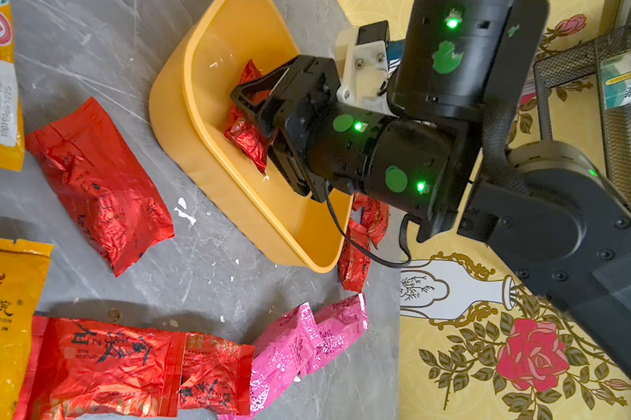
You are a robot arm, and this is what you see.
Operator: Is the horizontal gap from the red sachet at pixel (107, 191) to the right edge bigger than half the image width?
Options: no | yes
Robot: yes
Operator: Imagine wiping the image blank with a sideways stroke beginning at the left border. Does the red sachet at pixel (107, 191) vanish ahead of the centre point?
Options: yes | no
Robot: yes
